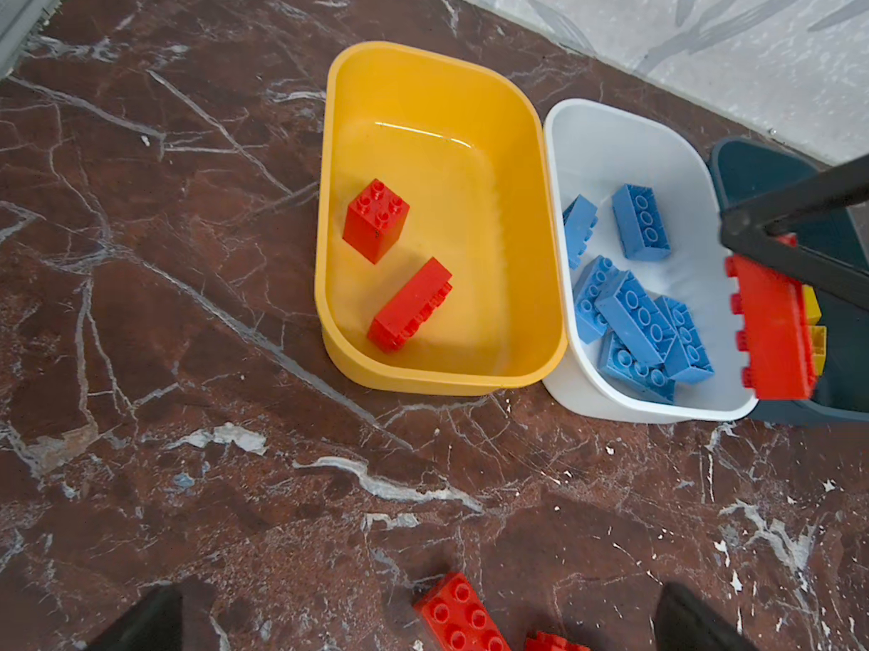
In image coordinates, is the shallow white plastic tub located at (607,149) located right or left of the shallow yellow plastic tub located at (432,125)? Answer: right
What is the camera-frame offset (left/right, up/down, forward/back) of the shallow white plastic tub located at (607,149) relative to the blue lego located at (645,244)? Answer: left 3 cm, then up 8 cm, then forward 0 cm
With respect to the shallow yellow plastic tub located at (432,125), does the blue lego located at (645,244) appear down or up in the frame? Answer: down
